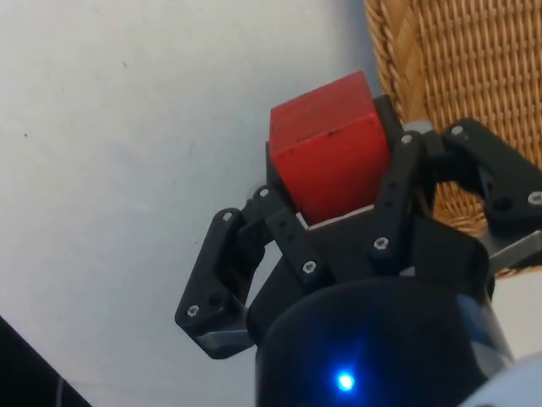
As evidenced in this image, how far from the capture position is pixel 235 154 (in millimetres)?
432

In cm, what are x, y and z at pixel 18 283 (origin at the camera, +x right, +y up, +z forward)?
(-26.6, -7.4, 54.3)

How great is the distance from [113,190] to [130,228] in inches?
1.73

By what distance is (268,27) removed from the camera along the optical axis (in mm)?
369

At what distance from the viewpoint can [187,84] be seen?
0.398m

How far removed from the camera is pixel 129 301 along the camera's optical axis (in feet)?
1.794

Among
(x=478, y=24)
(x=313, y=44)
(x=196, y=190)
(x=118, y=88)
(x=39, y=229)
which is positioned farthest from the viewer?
(x=39, y=229)

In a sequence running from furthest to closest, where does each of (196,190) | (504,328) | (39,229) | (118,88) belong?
1. (504,328)
2. (39,229)
3. (196,190)
4. (118,88)

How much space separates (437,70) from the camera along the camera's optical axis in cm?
36.4

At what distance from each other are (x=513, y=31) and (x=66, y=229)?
0.409 meters

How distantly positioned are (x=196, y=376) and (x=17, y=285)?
0.738 ft

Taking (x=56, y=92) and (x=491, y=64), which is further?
(x=56, y=92)

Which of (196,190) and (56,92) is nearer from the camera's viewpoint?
(56,92)

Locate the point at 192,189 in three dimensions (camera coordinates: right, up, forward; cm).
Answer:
(-7.1, 2.0, 45.6)

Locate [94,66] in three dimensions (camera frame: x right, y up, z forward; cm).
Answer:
(-13.5, 11.1, 39.5)

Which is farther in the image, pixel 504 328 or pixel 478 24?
pixel 504 328

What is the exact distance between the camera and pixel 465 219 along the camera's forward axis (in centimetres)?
43.5

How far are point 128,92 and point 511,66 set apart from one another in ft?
0.927

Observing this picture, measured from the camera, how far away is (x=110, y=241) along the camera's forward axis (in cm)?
49.8

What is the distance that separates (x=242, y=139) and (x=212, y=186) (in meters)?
0.056

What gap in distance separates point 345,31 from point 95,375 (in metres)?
0.496

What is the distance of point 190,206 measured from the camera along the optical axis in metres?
0.467

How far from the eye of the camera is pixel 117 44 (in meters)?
0.383
